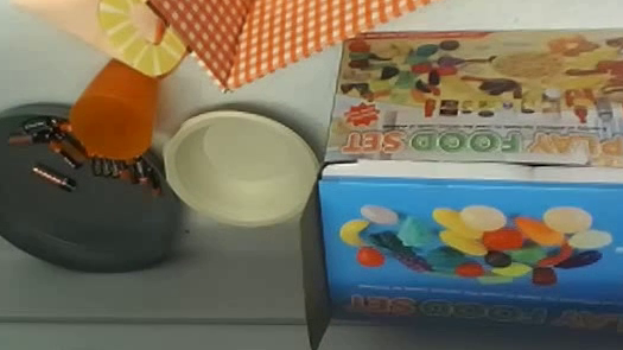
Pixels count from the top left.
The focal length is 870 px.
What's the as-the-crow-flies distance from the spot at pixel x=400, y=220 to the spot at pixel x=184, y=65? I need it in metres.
I get 0.286 metres.

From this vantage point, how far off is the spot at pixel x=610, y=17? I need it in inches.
30.0 inches, roughly.

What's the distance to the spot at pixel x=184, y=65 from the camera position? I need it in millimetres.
About 846 millimetres from the camera.

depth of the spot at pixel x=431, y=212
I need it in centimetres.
67.0 centimetres.

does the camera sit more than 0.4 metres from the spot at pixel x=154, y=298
yes

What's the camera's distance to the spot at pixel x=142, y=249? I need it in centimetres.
The camera is 100.5 centimetres from the spot at pixel x=142, y=249.

